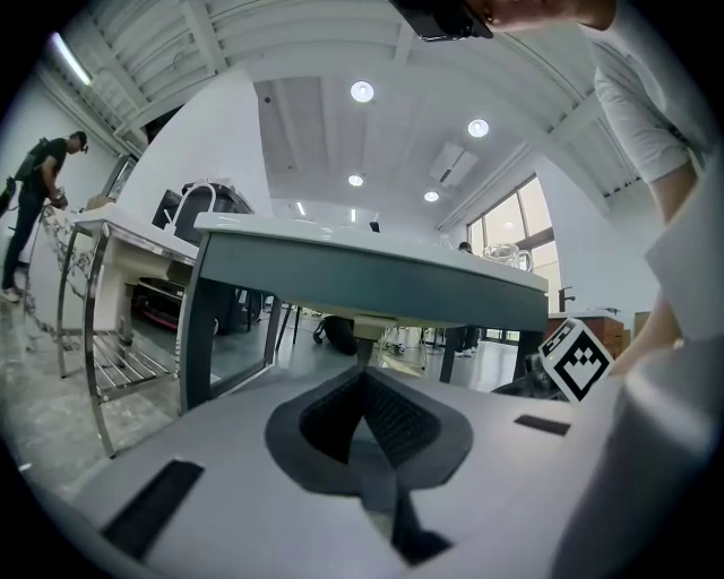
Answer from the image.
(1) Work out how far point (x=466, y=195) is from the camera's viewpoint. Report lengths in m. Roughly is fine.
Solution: I'd say 5.08 metres.
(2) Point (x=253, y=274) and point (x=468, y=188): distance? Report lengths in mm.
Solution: Approximately 7094 millimetres.
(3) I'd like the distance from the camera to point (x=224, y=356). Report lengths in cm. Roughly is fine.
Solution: I'd say 71 centimetres.
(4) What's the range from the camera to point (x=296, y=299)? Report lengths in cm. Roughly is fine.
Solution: That's 22 centimetres.
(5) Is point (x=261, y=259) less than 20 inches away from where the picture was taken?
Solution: Yes.
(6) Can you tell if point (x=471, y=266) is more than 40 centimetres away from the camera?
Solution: No.
